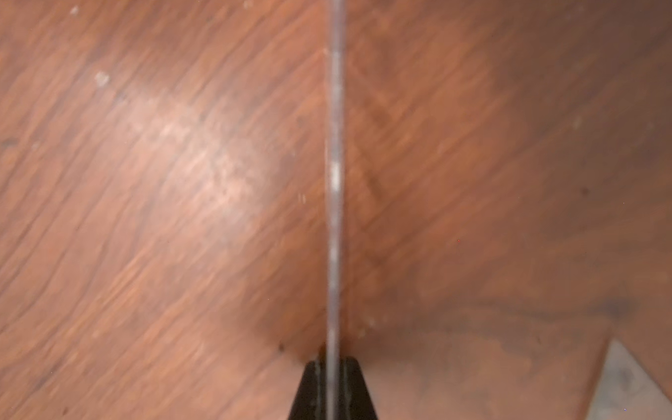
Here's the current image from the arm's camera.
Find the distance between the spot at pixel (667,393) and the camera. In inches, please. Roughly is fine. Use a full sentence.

The distance from the camera to the spot at pixel (667,393) is 4 in.

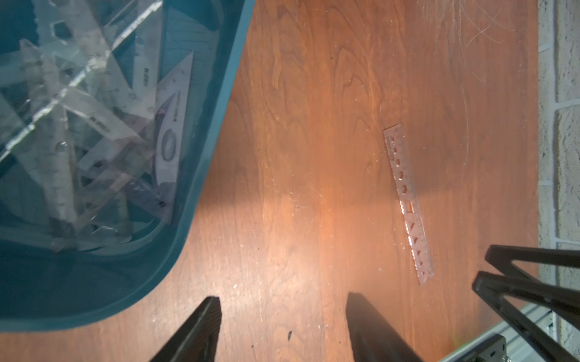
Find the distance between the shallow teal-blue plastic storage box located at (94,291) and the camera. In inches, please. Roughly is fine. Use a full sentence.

The distance from the camera to the shallow teal-blue plastic storage box located at (94,291) is 5 in.

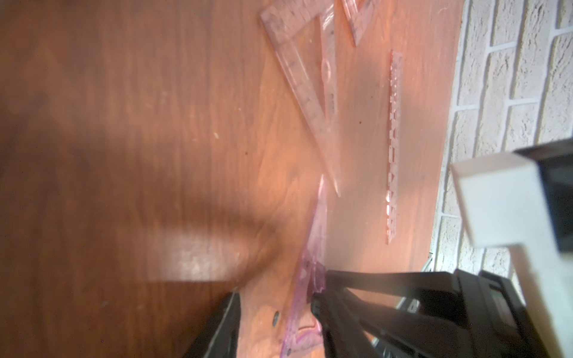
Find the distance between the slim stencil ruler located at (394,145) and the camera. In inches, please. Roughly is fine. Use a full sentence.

The distance from the camera to the slim stencil ruler located at (394,145) is 9 in.

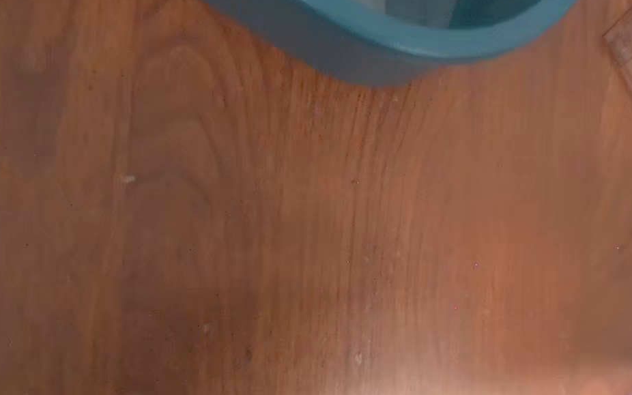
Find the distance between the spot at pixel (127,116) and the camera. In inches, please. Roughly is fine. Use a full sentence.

The distance from the camera to the spot at pixel (127,116) is 6 in.

